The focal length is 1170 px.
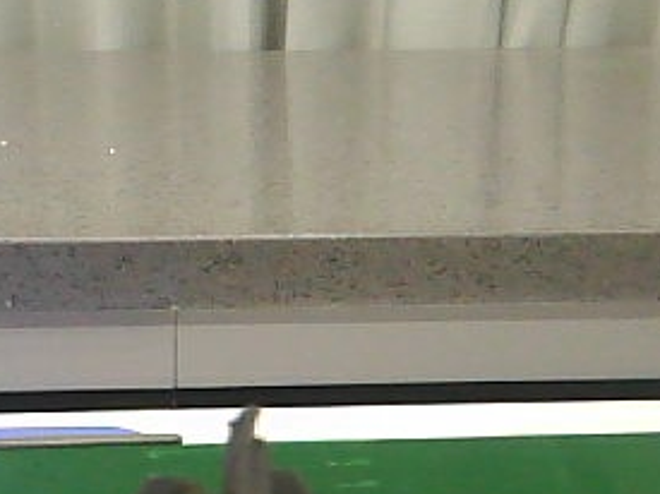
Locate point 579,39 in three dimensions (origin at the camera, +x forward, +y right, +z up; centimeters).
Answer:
(118.1, 24.0, 20.1)

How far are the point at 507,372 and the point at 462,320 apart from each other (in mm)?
42

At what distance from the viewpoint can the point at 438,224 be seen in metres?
0.623

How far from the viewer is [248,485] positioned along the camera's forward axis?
109 mm

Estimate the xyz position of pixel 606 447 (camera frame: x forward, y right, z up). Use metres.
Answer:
(0.444, 0.101, -0.074)

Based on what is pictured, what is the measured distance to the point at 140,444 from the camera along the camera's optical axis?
435 mm

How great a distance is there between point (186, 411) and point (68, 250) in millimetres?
107

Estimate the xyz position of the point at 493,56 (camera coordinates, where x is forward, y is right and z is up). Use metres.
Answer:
(1.144, 0.153, 0.180)

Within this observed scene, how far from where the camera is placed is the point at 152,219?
0.621 metres

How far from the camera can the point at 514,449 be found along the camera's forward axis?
1.442 feet

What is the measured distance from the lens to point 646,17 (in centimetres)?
118.6

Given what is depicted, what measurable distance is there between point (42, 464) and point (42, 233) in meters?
0.200

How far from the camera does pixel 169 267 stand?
593 millimetres

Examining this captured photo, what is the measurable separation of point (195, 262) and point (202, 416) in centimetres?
8.2

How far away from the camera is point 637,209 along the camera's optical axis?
651 mm

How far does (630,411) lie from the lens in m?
0.631

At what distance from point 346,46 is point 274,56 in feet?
0.242
